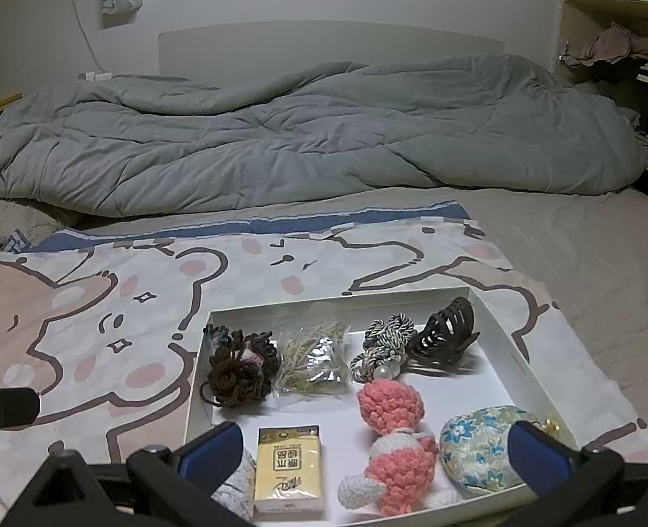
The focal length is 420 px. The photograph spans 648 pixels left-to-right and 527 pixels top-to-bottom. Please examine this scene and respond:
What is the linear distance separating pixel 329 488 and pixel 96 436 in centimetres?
24.8

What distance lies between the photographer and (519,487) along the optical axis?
24.5 centimetres

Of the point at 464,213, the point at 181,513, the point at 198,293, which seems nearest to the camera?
the point at 181,513

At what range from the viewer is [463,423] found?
1.093ft

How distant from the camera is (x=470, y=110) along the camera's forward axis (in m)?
1.07

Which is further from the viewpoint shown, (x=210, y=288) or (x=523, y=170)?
(x=523, y=170)

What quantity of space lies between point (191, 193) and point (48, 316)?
1.336 feet

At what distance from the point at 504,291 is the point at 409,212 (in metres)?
0.32

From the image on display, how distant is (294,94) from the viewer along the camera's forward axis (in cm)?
114.0

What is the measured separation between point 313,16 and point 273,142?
601mm

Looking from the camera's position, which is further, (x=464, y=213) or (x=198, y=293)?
(x=464, y=213)

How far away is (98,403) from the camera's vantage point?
0.40 metres

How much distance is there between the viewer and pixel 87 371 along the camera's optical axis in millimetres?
444

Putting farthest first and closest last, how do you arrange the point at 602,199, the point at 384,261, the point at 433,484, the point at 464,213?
the point at 602,199, the point at 464,213, the point at 384,261, the point at 433,484

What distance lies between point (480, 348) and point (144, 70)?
1.33 m

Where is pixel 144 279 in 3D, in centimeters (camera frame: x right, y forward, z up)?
(-28.1, 61.0, -1.7)

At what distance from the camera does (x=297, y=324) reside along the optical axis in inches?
18.91

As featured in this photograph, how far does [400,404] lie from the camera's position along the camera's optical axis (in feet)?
1.06

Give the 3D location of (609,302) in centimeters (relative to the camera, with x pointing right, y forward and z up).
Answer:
(44.8, 54.3, -4.8)

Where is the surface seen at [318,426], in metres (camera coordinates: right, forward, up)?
(-0.007, 0.340, -0.139)

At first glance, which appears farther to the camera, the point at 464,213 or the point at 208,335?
the point at 464,213

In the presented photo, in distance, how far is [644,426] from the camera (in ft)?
0.97

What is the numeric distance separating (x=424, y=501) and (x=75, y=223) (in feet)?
3.10
